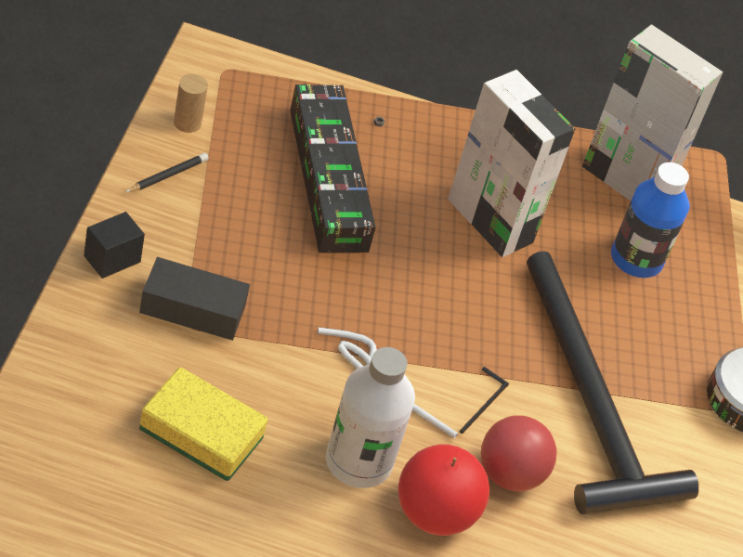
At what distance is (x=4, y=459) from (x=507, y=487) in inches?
17.08

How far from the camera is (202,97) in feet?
6.27

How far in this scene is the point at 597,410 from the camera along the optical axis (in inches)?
69.86

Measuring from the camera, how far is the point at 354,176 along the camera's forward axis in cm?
188.9

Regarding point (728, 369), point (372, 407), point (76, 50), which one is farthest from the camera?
point (76, 50)

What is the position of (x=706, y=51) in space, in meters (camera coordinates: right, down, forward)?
(0.560, -0.380, 3.258)

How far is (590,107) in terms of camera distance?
311.4 centimetres

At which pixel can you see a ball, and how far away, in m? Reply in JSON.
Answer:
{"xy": [518, 453], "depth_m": 1.679}

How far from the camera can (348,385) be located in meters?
1.64

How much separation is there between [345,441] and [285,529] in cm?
9.0

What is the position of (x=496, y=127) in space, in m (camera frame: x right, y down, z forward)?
(0.118, -0.142, 1.836)

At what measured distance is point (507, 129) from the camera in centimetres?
182.3

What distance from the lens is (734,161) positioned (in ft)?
10.15

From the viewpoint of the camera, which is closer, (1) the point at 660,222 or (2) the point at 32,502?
(2) the point at 32,502

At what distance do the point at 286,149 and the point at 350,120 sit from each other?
0.07 metres

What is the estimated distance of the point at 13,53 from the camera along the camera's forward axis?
2955 millimetres

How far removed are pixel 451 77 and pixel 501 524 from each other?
149.9cm

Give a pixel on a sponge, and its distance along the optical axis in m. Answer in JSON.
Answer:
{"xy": [202, 423], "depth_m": 1.675}

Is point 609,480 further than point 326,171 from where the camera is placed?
No
